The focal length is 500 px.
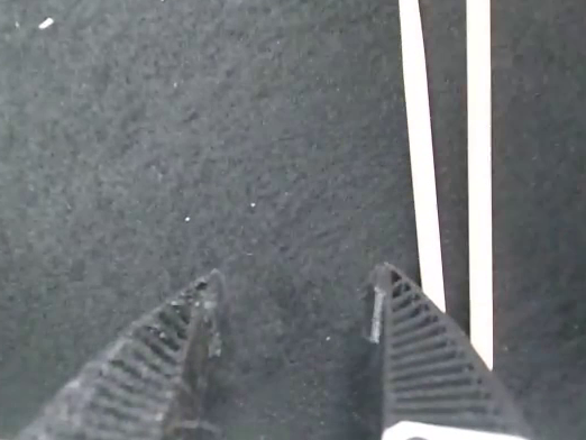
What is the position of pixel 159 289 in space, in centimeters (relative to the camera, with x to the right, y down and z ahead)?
(-3.6, 1.9, 13.8)

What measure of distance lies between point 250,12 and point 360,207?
0.060 m

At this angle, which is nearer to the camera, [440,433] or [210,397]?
[440,433]

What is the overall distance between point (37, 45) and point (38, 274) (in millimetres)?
61

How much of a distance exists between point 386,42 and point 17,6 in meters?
0.098

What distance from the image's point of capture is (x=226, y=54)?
136 mm

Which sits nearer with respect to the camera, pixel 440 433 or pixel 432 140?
pixel 440 433

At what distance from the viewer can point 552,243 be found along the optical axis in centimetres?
14.2

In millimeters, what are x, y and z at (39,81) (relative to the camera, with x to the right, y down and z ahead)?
(-67, -37, 135)

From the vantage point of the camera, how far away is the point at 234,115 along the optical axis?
13.7 centimetres

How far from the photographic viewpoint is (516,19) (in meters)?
0.140

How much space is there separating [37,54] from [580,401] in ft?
0.582

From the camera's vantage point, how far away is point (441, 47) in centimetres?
13.9

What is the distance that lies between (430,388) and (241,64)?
0.306 feet

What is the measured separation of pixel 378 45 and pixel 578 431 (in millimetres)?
122

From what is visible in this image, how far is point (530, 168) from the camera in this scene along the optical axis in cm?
14.1

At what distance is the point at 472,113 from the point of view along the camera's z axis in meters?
0.140

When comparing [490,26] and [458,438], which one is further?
[490,26]

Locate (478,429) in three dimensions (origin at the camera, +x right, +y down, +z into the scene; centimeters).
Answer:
(3.0, 3.4, 8.3)

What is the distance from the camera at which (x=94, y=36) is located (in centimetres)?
13.5

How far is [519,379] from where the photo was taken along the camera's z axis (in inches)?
5.64
